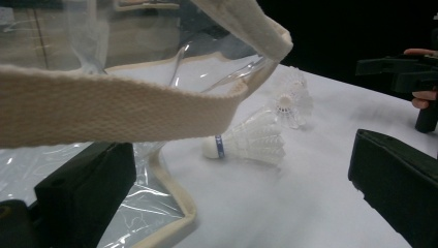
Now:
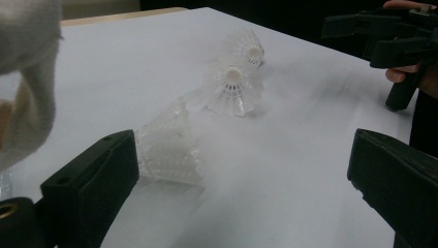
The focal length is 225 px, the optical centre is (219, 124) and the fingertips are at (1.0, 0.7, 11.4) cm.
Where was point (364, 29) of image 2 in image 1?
[389, 69]
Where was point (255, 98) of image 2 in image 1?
[306, 115]
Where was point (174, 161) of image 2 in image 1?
[268, 140]
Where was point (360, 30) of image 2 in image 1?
[386, 69]
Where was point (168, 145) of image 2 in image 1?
[265, 130]
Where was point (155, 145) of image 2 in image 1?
[256, 130]
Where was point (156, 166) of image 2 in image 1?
[255, 145]
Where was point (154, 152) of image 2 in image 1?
[255, 135]
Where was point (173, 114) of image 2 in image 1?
[266, 112]
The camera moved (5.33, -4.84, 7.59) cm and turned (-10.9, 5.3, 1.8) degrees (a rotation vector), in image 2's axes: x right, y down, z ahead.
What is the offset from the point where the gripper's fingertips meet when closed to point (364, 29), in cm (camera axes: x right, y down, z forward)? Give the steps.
In image 1: (389, 69)
Lens distortion: small
Corrected for the turn = (389, 69) rotated by (10.9, -5.3, -1.8) degrees = (366, 21)
Parallax in y = 21 − 29 = -8 px, too small to triangulate
Estimated depth ≈ 27.2 cm
Right of the camera ≈ 17.7 cm
Down from the camera ≈ -11.6 cm
From the fingertips = (right, down, depth) − fingertips = (17.7, -11.6, 27.2) − (1.0, 0.7, 11.4) = (16.7, -12.3, 15.8) cm
Between the fingers? no
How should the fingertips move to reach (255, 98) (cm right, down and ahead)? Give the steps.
In image 1: (306, 115)
Lens distortion: small
Corrected for the turn = (306, 115) rotated by (10.9, -5.3, -1.8) degrees = (284, 70)
Parallax in x = 284 − 255 = 29 px
Pixels from centre = 284 − 219 = 65 px
Depth = (focal length × move right − pixels from centre × move ahead) ÷ parallax = (225 × 5.33 − 65 × 7.59) ÷ 29 = (1199.25 − 493.35) ÷ 29 = 705.9 ÷ 29 = 24.3 cm
Right of the camera = (x − centre x) × depth ÷ focal length = (255 − 219) × 24.3 ÷ 225 = 3.9 cm
Down from the camera = (y − centre y) × depth ÷ focal length = (98 − 124) × 24.3 ÷ 225 = -2.8 cm
From the fingertips = (right, down, depth) − fingertips = (3.9, -2.8, 24.3) − (1.0, 0.7, 11.4) = (2.9, -3.5, 12.9) cm
Between the fingers? no
